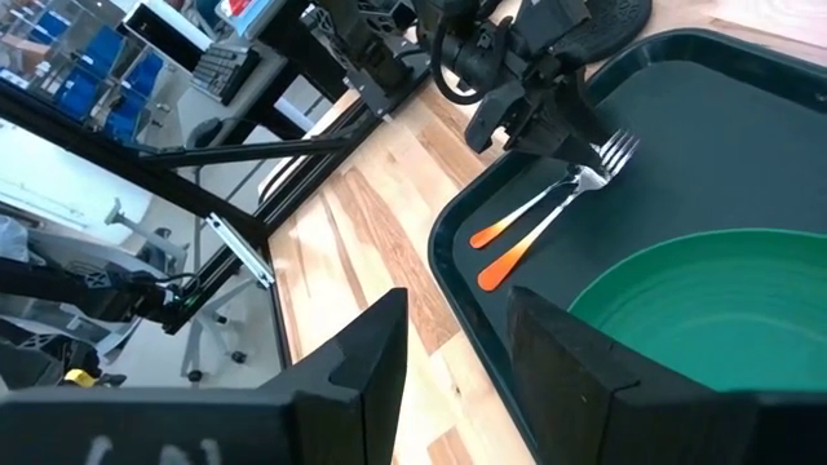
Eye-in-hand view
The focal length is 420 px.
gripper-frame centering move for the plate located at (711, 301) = right by 210 millimetres, down by 101 millimetres
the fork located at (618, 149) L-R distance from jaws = right by 191 millimetres
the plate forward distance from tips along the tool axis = 181 millimetres
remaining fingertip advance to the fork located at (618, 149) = 332 millimetres
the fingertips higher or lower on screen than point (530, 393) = higher
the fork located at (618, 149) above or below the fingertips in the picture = above
